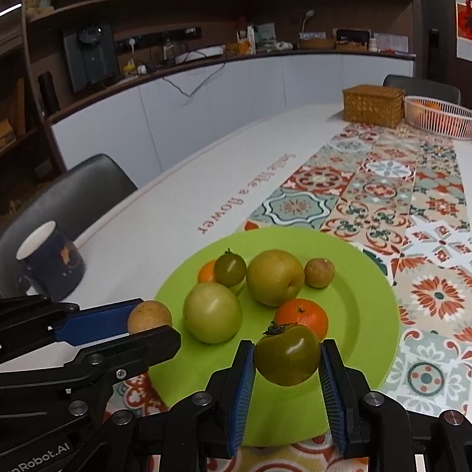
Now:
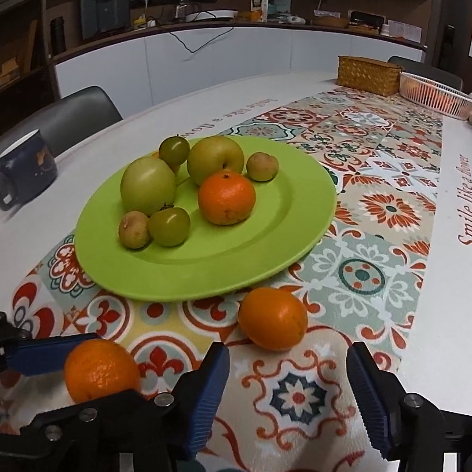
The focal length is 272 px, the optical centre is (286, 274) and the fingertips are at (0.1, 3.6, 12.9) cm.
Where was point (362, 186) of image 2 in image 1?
[409, 273]
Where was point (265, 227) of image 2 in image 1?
[340, 348]
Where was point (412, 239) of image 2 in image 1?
[460, 327]
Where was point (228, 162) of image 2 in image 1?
[292, 282]
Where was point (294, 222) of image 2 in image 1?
[368, 344]
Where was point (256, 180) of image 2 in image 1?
[314, 286]
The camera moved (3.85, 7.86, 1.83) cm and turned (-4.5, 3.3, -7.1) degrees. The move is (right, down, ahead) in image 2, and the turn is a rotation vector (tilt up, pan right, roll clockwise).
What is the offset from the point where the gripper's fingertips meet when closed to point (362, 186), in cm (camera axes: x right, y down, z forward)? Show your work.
Same point in image 1: (409, 273)
Lens distortion: too large to triangulate
Estimated depth ~ 25.0 cm
Right of the camera ~ 7.4 cm
Down from the camera ~ -8.6 cm
From the fingertips = (right, down, depth) - fingertips = (7.4, -8.6, 25.0) - (0.1, 3.6, 12.9) = (7.3, -12.2, 12.1) cm
Would closing now pinch that exact spot? no
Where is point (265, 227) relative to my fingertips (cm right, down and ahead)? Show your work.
Same point in image 1: (340, 348)
Lens distortion: small
Without the rotation = (340, 348) rotated by (4.5, -3.3, 7.1) degrees = (315, 330)
Parallax in y = 330 - 227 = 103 px
Pixels from centre = 330 - 274 = 56 px
Depth = (focal length * move down - pixels from centre * move ahead) / parallax = (272 * 7.86 - 56 * 1.83) / 103 = (2137.92 - 102.48) / 103 = 2035.44 / 103 = 19.8 cm
Right of the camera = (x - centre x) * depth / focal length = (265 - 286) * 19.8 / 272 = -1.5 cm
Down from the camera = (y - centre y) * depth / focal length = (227 - 274) * 19.8 / 272 = -3.4 cm
From the fingertips = (right, down, depth) - fingertips = (-1.5, -3.4, 19.8) - (0.1, 3.6, 12.9) = (-1.6, -7.0, 6.9) cm
Would closing now pinch that exact spot? no
